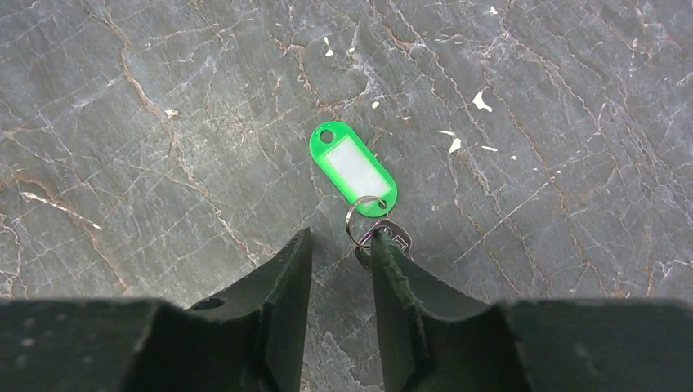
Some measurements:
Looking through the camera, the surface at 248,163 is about 154 mm away.
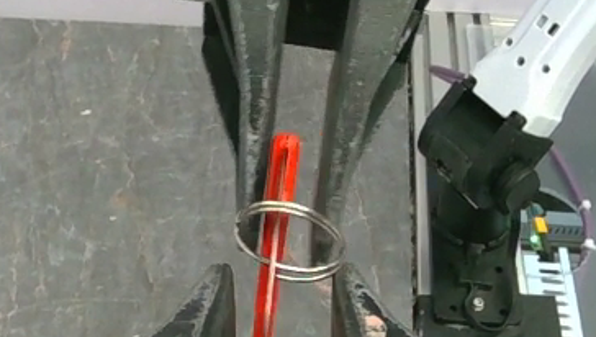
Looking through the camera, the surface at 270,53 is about 170 mm away.
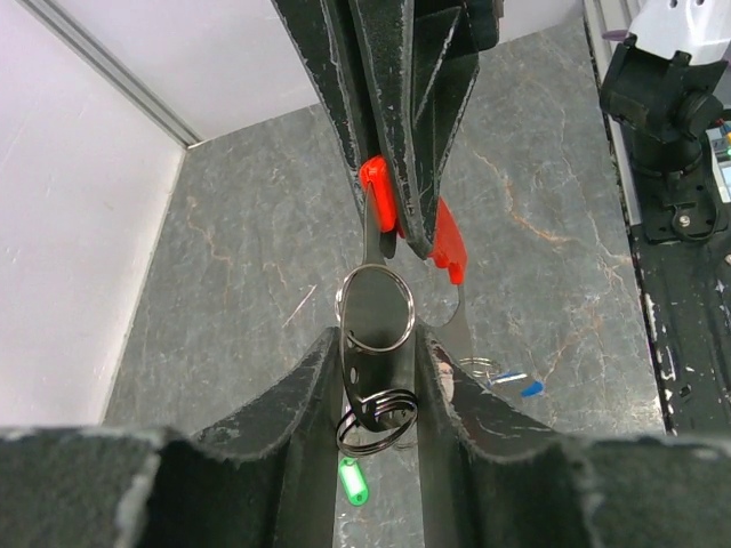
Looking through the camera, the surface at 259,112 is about 904 mm away.
